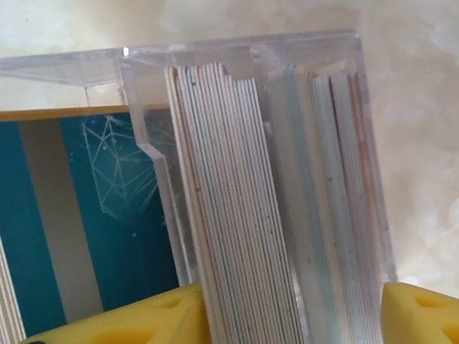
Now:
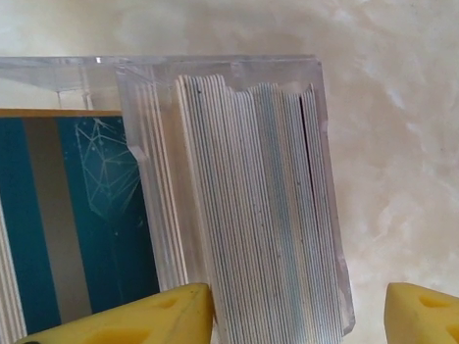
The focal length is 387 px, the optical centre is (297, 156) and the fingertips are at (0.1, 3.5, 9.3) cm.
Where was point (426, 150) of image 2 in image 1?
out of view
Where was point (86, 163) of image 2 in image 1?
[96, 163]
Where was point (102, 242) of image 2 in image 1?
[117, 244]
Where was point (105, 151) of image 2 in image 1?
[119, 149]
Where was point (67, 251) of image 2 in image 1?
[73, 255]
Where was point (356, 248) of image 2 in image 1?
[423, 243]
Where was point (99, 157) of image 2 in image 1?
[112, 156]
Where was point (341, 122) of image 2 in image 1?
[405, 103]
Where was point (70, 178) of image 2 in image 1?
[76, 178]
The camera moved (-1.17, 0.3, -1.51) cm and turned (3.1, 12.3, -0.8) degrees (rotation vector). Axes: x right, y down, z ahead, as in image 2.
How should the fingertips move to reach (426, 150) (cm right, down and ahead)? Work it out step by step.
Same point in image 1: out of view, so can't triangulate
Depth by eye: about 21.8 cm
Right of the camera = (x - centre x) * depth / focal length = (426 - 297) * 21.8 / 387 = 7.3 cm
Down from the camera = (y - centre y) * depth / focal length = (150 - 156) * 21.8 / 387 = -0.3 cm
From the fingertips = (right, down, depth) - fingertips = (7.3, -0.3, 21.8) - (0.1, 3.5, 9.3) = (7.2, -3.8, 12.5) cm
Between the fingers? no
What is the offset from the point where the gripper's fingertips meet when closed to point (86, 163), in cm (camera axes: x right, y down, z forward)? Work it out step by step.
Same point in image 1: (96, 163)
Lens distortion: small
Without the rotation = (96, 163) rotated by (-3.1, -12.3, 0.8) degrees = (-26, 183)
Shift in x = -26 - 86 = -112 px
Pixels from centre = -26 - 297 = -323 px
Depth = (focal length * move right - pixels from centre * move ahead) / shift = (387 * (-1.17) - (-323) * (-1.51)) / (-112) = (-452.79 - 487.73) / (-112) = -940.52 / (-112) = 8.4 cm
Right of the camera = (x - centre x) * depth / focal length = (86 - 297) * 8.4 / 387 = -4.6 cm
Down from the camera = (y - centre y) * depth / focal length = (163 - 156) * 8.4 / 387 = 0.2 cm
From the fingertips = (right, down, depth) - fingertips = (-4.6, 0.2, 8.4) - (0.1, 3.5, 9.3) = (-4.7, -3.3, -0.9) cm
Between the fingers? no
